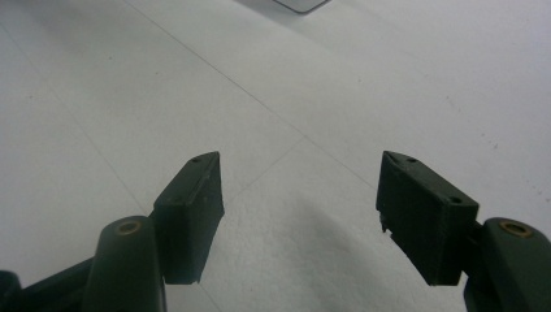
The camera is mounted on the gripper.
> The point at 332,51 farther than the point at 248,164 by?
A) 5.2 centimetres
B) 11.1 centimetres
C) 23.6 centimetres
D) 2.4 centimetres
A) 5.2 centimetres
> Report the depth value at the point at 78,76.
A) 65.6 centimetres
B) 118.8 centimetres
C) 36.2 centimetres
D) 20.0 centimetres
D) 20.0 centimetres
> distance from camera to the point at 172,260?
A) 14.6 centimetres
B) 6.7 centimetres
B) 6.7 centimetres
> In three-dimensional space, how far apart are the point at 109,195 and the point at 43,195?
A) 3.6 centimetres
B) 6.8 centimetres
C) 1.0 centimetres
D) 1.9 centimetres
A) 3.6 centimetres
